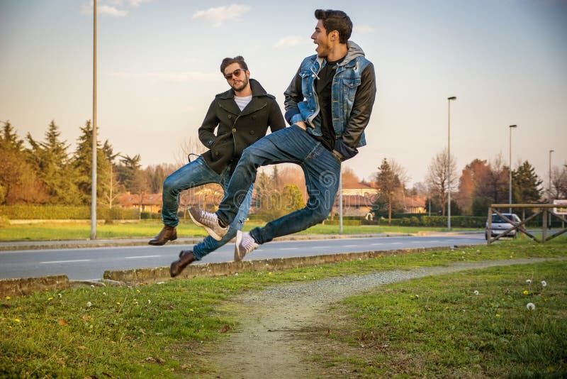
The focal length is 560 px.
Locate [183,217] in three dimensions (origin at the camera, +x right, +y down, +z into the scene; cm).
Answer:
(-76, 21, 428)

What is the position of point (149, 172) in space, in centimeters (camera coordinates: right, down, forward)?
(-727, -90, 3033)

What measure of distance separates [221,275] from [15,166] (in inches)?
1671

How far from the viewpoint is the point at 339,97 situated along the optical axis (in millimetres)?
2842

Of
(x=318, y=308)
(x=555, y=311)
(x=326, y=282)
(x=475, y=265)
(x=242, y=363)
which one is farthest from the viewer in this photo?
(x=475, y=265)

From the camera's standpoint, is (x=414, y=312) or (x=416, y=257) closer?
(x=414, y=312)

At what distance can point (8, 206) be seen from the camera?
51375 mm

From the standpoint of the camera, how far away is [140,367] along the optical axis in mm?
7918

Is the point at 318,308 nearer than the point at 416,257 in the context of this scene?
Yes

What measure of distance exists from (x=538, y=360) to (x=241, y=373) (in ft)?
13.7

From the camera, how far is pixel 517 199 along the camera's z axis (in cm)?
7994

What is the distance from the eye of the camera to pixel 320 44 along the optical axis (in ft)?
8.92

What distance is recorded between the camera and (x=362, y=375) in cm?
812

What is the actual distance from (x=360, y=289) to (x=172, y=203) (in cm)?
1322

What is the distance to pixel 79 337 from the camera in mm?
8664

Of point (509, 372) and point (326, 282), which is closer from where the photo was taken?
point (509, 372)

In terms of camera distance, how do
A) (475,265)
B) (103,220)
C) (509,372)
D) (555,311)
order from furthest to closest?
1. (103,220)
2. (475,265)
3. (555,311)
4. (509,372)

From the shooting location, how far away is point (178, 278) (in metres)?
16.3

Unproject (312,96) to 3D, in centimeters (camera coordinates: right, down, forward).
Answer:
(15, -47, 285)

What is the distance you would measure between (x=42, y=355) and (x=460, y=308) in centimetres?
805

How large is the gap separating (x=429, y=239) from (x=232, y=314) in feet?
112

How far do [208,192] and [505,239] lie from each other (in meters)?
41.0

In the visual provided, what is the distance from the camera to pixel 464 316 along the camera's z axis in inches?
419
